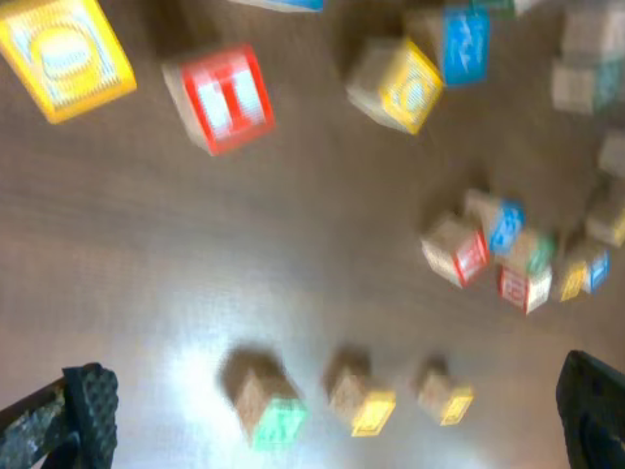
what sideways move puts the gripper in line with the block located at (x=55, y=39)? Answer in cm.
Answer:
7.8 cm left, more or less.
Could you estimate how far the cube located at (x=214, y=82) is from the fingertips of the gripper? Answer in cm.
Answer:
Around 11.1 cm, I'd say.
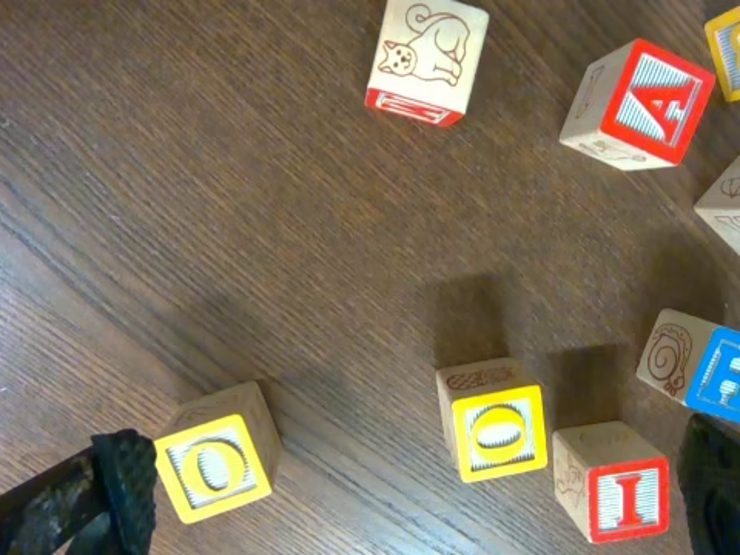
what sideways move puts the gripper in line with the block located at (x=639, y=107)? Answer in cm.
Answer:
7.6 cm right, more or less.
Could you estimate how far the yellow cube located at (x=491, y=407) is from the fingertips of the gripper? Answer in cm.
Answer:
Around 7.7 cm, I'd say.
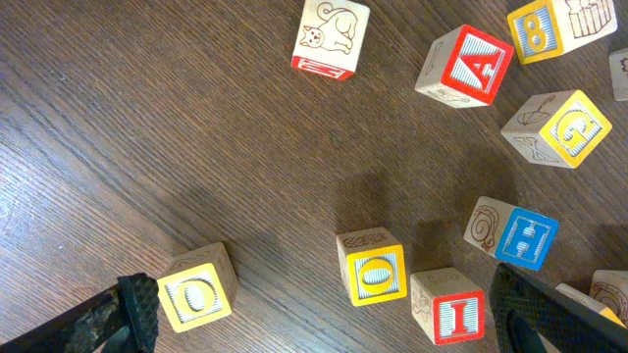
what sideways move puts the gripper in line with the block located at (x=467, y=62)? Answer in cm.
Answer:
7.7 cm right, more or less.
Could you estimate how far the yellow cube located at (x=369, y=248) is from the fingertips of the gripper? Answer in cm.
Answer:
Around 7.8 cm, I'd say.
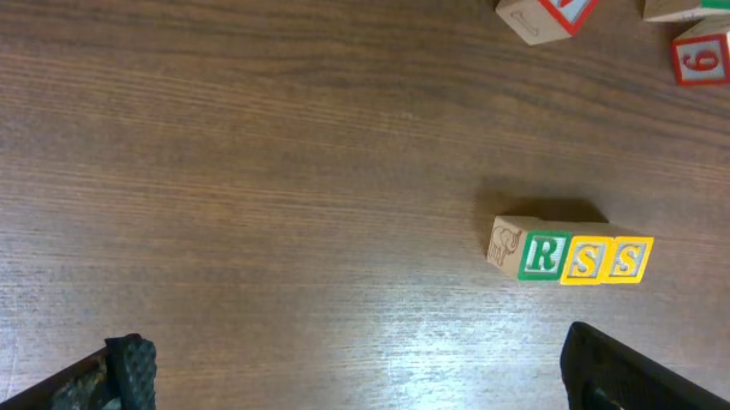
what sideways move puts the gripper in line with the block located at (x=699, y=47)? Answer in cm.
Answer:
20.7 cm right, more or less.
